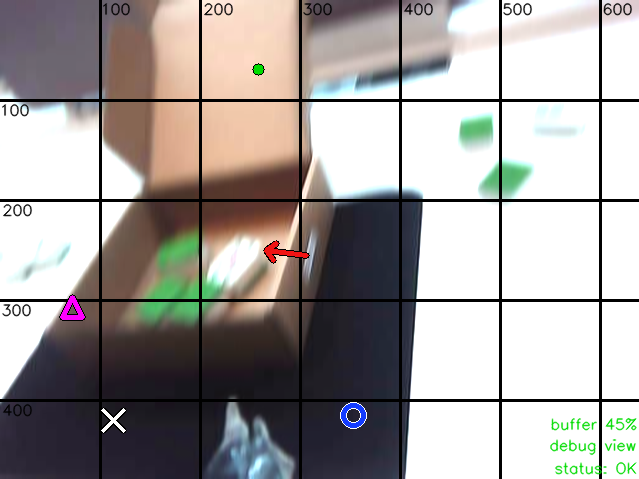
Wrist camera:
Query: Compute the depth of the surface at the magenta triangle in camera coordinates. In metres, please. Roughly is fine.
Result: approx. 0.47 meters
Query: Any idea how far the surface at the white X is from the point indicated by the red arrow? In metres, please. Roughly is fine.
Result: approx. 0.19 meters
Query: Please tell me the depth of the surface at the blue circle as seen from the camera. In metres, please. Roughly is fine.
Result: approx. 0.37 meters
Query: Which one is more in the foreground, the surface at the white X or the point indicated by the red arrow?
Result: the surface at the white X
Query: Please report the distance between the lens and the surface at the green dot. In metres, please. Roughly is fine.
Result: approx. 0.57 meters
